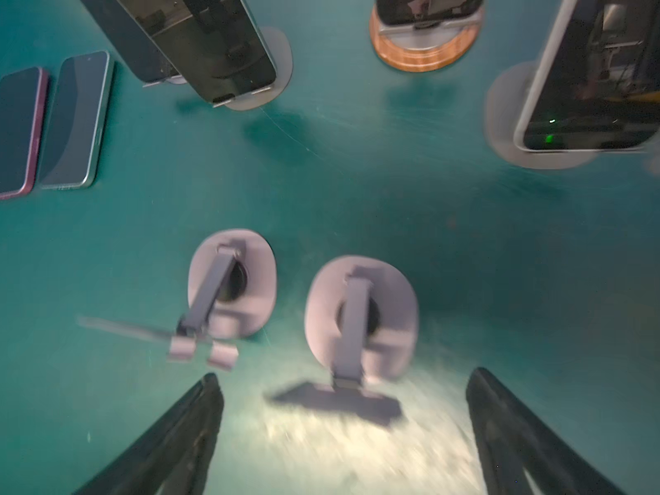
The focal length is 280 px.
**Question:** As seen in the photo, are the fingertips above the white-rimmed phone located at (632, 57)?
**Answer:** no

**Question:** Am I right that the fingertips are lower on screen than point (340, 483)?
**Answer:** no

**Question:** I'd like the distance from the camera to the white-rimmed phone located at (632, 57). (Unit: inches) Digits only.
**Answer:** 5.0

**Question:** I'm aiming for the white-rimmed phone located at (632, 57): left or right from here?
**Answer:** right

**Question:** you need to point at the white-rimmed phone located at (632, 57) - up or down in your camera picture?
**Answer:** up

